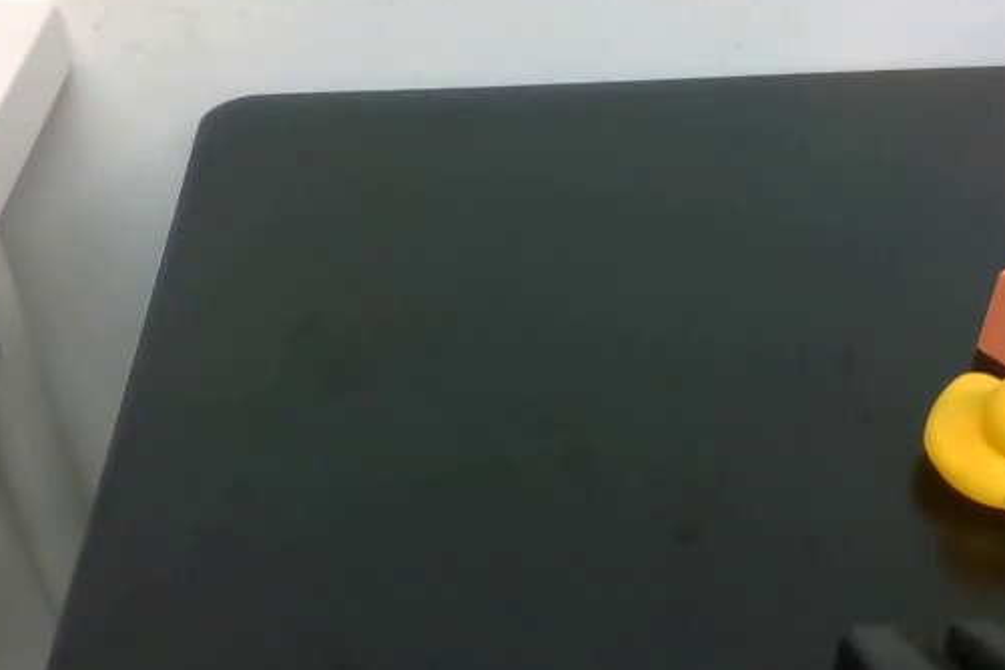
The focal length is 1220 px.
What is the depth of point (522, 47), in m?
0.662
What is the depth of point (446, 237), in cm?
55.6
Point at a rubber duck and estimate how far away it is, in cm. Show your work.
Pixel: (999, 436)
Edges: (1000, 380), (1000, 508)
Apparent span = 508 − 380 = 128 px
Physical span ≈ 4.3 cm
Depth = focal length × physical span ÷ apparent span = 1220 × 4.3 ÷ 128 = 41.0 cm
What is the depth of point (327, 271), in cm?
53.6
